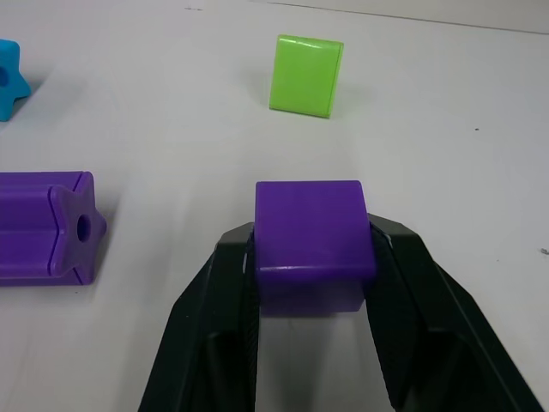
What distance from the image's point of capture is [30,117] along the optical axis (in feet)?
0.497

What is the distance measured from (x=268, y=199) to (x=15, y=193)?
0.208 ft

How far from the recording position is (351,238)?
79 millimetres

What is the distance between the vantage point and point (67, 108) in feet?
0.516

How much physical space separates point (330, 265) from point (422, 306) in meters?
0.021

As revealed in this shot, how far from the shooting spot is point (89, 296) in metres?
0.099

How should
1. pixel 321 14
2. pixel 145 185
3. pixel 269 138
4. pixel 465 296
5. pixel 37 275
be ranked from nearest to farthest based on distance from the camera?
pixel 465 296 < pixel 37 275 < pixel 145 185 < pixel 269 138 < pixel 321 14

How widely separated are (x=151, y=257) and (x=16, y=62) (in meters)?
0.117

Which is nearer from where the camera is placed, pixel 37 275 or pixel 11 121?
pixel 37 275

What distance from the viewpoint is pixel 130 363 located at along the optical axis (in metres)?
0.090

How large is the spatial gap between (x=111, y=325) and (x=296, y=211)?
6.2cm

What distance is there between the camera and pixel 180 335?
6.0 centimetres

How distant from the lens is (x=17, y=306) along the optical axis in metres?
0.095

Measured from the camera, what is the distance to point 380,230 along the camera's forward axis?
0.254 feet

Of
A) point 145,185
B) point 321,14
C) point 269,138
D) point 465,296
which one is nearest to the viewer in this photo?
point 465,296

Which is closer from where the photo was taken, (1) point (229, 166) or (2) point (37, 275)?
(2) point (37, 275)

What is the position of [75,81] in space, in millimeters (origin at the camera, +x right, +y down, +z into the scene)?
(-103, -63, 171)

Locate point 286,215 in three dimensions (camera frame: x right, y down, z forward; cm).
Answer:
(0.3, 0.3, 8.4)

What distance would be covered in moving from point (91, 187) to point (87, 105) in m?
0.080

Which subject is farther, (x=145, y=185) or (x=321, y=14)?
(x=321, y=14)

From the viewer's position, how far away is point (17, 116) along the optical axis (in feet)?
0.496

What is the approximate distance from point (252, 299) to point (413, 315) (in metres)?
0.033

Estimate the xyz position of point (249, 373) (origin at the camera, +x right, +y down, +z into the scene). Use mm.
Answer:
(-5, 33, 65)
